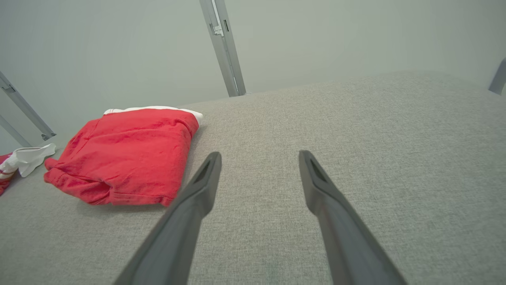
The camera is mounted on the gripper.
1. Not the length, the width: how wide is the folded red garment (m)? Tell me briefly.
roughly 0.168 m
2. how far away is the grey fabric worktop from the camera in this shot
In m, please. Tell me briefly.
About 0.253 m from the camera.
3. Which is nearer to the camera, would you say: the metal post or the folded red garment? Tell me briefly.
The folded red garment is the nearer one.
